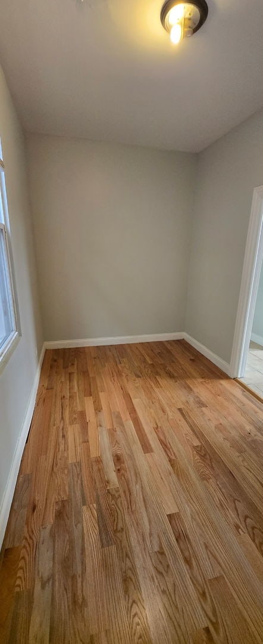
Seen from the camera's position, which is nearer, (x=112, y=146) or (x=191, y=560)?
(x=191, y=560)

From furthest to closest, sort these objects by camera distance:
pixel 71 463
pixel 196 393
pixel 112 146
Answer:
pixel 112 146 > pixel 196 393 > pixel 71 463

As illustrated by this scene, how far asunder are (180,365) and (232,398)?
738mm

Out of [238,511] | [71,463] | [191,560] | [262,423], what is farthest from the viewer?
[262,423]

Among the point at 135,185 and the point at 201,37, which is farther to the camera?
the point at 135,185

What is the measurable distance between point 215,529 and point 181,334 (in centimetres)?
267

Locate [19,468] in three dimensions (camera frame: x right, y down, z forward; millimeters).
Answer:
(-689, 906, 1544)

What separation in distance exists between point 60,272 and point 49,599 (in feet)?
9.05

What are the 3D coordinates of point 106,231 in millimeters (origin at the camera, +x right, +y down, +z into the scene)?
(-312, -1118, 3078)

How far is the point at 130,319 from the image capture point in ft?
11.4

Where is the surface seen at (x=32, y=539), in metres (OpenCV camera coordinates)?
(-0.47, 1.02, 1.18)

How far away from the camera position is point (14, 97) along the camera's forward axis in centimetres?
199

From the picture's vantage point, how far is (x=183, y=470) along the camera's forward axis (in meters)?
1.55

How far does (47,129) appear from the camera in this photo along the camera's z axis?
2.53 metres

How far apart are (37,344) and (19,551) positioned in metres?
1.84

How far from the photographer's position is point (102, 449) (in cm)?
171

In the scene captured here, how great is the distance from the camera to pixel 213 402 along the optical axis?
2.24 meters

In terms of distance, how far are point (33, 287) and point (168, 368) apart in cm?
173

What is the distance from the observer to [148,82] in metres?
1.80

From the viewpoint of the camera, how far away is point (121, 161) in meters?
2.91

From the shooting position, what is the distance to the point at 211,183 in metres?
2.84

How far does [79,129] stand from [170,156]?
112 cm

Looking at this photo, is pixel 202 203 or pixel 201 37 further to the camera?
pixel 202 203
